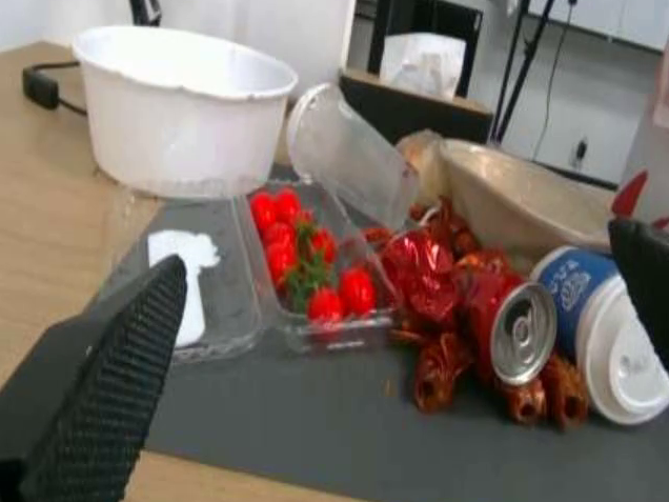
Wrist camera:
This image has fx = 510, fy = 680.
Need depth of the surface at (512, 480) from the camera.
I'd estimate 30.2 cm.
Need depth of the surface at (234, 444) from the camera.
I'd estimate 28.4 cm.
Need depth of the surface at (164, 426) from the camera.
I'd estimate 28.2 cm.
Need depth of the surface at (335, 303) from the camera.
I'd estimate 35.9 cm.
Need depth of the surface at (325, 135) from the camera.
I'd estimate 56.1 cm.
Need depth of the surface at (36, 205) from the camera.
I'd estimate 43.8 cm.
